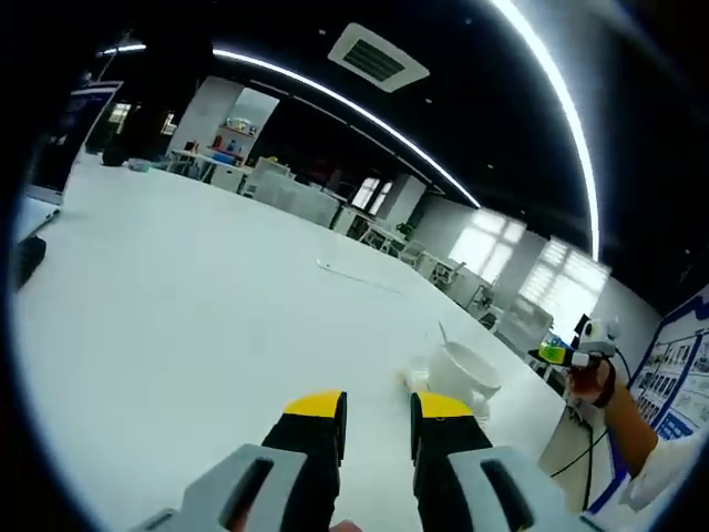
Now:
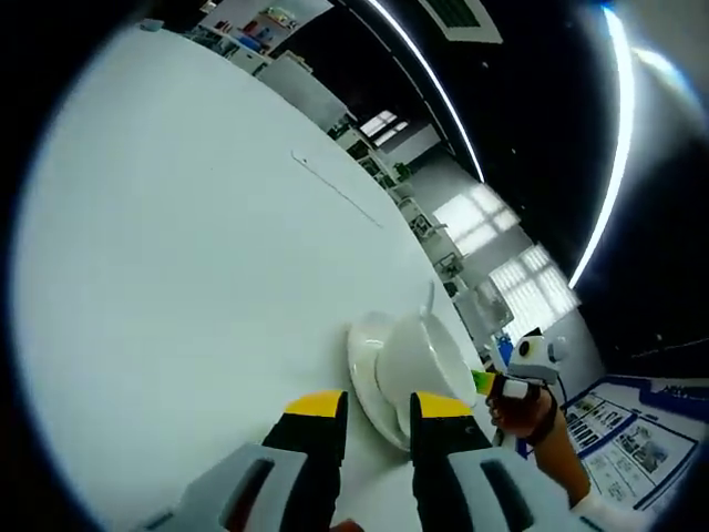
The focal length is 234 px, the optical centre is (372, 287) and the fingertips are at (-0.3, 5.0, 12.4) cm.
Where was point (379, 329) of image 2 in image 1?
[421, 366]
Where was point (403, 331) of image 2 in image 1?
[436, 361]
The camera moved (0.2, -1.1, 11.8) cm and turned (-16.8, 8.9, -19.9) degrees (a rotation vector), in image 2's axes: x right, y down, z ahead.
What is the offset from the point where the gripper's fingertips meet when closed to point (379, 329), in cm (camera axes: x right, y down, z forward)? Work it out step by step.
Match in image 1: (421, 366)
Lens distortion: too large to triangulate
Depth by eye ≈ 24.5 cm
Right of the camera = (x − centre x) × depth / focal length = (379 − 372) × 24.5 / 234 = 0.7 cm
Down from the camera = (y − centre y) × depth / focal length = (329 − 287) × 24.5 / 234 = 4.4 cm
From the fingertips = (right, down, depth) − fingertips = (0.7, 4.4, 24.5) − (-0.3, 5.0, 12.4) = (1.0, -0.6, 12.1) cm
Between the fingers? no
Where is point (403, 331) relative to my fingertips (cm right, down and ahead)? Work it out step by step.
Match in image 1: (436, 361)
Lens distortion: too large to triangulate
Depth by eye ≈ 17.0 cm
Right of the camera = (x − centre x) × depth / focal length = (403 − 372) × 17.0 / 234 = 2.3 cm
Down from the camera = (y − centre y) × depth / focal length = (331 − 287) × 17.0 / 234 = 3.2 cm
From the fingertips = (right, down, depth) − fingertips = (2.3, 3.2, 17.0) − (-0.3, 5.0, 12.4) = (2.6, -1.8, 4.6) cm
Between the fingers? no
